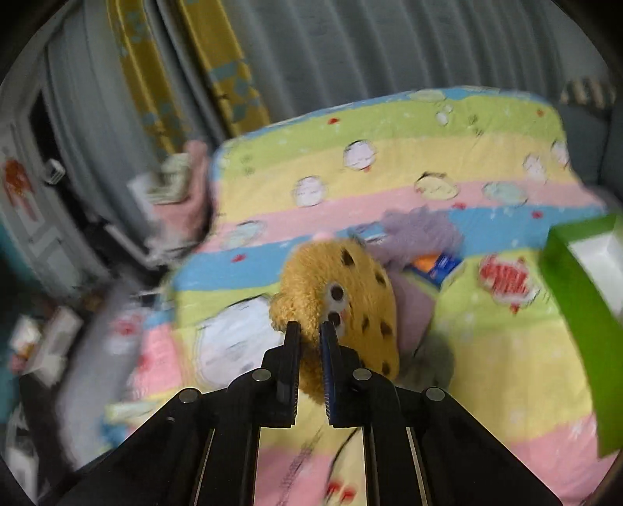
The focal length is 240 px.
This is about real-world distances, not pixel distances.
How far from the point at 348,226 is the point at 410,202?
13.3 cm

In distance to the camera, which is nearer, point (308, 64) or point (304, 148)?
point (304, 148)

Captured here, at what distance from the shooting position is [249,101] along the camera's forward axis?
79.8cm

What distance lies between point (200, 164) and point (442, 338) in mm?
688

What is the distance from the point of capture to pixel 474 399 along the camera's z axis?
157 millimetres

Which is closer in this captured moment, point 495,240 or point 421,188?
point 495,240

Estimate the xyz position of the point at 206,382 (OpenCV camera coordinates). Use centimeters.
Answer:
(-13.6, 15.3, 26.9)

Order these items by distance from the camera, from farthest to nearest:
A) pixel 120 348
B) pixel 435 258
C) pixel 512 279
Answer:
pixel 120 348, pixel 435 258, pixel 512 279

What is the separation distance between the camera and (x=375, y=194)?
19.08 inches

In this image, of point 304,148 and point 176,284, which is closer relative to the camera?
point 176,284

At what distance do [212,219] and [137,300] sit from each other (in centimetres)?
94.3

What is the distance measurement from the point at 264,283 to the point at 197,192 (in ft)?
1.293

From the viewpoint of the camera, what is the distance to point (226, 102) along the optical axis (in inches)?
30.96

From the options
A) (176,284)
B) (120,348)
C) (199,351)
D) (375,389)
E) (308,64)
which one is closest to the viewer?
(375,389)

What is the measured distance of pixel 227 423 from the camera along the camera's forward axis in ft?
0.181

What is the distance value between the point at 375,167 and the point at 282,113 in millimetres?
563

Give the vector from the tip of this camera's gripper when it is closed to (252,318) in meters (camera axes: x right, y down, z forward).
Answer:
(-0.083, 0.038, 0.202)

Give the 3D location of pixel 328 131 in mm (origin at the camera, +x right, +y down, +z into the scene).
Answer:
(44, -312, 492)

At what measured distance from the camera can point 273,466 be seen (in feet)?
0.561

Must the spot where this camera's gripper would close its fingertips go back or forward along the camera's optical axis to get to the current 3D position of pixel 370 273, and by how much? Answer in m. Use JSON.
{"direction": "forward", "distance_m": 0.055}

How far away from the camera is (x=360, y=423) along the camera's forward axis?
0.065 m

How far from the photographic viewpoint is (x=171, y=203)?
23.50 inches

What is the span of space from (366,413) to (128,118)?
4.655 feet

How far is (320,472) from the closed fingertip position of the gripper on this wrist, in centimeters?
15.0

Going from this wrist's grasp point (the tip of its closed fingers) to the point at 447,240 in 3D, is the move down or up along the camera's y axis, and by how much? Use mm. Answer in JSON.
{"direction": "up", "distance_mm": 67}

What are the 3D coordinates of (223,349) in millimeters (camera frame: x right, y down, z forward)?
(-121, 116, 308)

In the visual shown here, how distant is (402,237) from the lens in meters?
0.282
